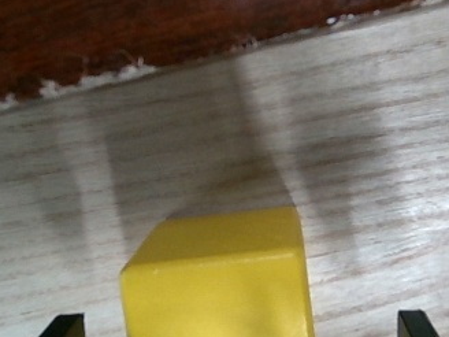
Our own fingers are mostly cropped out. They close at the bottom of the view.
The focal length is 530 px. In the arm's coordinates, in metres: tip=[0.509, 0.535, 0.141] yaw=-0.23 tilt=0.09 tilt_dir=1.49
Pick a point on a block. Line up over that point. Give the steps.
Block: pixel (222, 323)
Spot straight below the gripper: (242, 321)
Offset right in the image: about -0.003 m
Offset up in the image: about 0.010 m
Image right, in the arm's axes = (cos(yaw), sin(yaw)) = (cos(-0.23), sin(-0.23)) = (0.974, -0.228)
Image up, in the arm's axes = (-sin(yaw), cos(yaw)) = (0.228, 0.974)
Move = offset right * image right + offset up * image up = -0.003 * (0.974, -0.228) + 0.010 * (0.228, 0.974) = (-0.001, 0.010) m
New position = tip + move = (0.509, 0.535) + (-0.001, 0.010) = (0.508, 0.545) m
Distance to move = sqrt((-0.001)^2 + 0.010^2) = 0.010 m
Already lined up (within 0.02 m)? 0.010 < 0.02, so yes
